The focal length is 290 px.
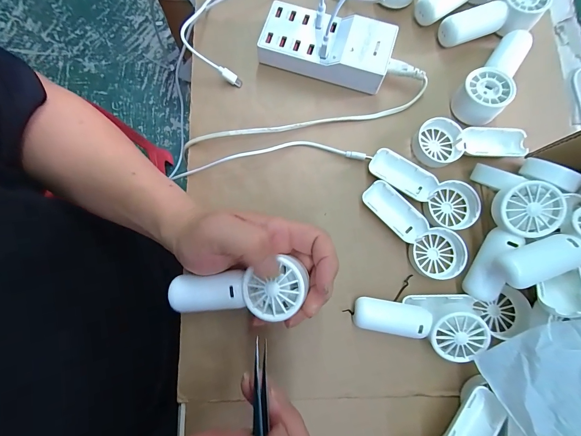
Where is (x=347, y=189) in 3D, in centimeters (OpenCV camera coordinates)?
(5.8, -2.9, 29.8)

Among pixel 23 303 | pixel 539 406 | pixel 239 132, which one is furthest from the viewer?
pixel 23 303

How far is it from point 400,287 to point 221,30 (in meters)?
0.344

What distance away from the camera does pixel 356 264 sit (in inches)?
11.49

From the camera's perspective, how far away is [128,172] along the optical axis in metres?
0.248

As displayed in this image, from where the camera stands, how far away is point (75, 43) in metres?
1.095

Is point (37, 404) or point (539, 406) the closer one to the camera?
point (539, 406)

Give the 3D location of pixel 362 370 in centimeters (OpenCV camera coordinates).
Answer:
(6.7, 14.3, 27.3)

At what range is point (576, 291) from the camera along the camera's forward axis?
22.5cm

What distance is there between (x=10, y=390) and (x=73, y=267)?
134 mm

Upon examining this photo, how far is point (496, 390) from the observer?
0.231 m

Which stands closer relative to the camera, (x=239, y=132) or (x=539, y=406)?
(x=539, y=406)

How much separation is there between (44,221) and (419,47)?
0.469 metres

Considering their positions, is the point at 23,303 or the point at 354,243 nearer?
the point at 354,243

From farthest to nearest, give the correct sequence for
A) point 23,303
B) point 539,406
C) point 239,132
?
point 23,303 > point 239,132 > point 539,406

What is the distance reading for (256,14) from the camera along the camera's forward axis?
334 mm

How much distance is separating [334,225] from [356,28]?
20.1 centimetres

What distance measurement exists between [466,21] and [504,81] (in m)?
0.078

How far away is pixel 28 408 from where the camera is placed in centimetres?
30.7

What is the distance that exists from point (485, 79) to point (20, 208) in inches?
19.65

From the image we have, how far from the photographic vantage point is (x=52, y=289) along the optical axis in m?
0.342

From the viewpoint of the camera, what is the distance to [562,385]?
0.696ft

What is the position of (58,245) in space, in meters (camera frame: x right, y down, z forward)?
(-0.270, 0.032, 0.339)
